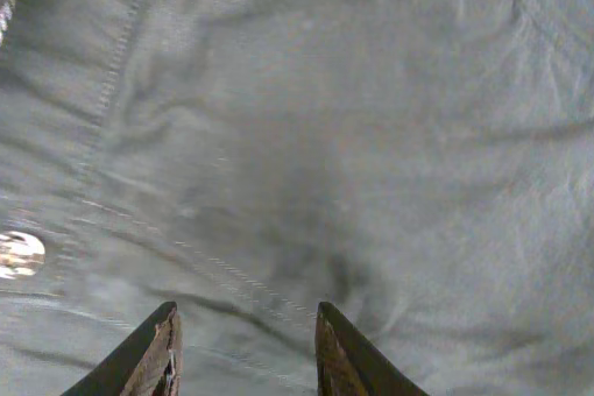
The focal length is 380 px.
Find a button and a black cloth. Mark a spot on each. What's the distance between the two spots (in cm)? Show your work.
Button: at (13, 252), depth ≈ 13.4 cm
Black cloth: at (269, 145), depth ≈ 17.0 cm
Difference across the image ≈ 10.2 cm
Depth difference = 17.0 − 13.4 = 3.6 cm
Straight-line distance = √(difference across the image² + depth difference²) = √(10.2² + 3.6²) = 10.8 cm
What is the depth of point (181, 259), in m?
0.157
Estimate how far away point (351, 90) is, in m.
0.184
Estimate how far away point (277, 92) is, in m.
0.170
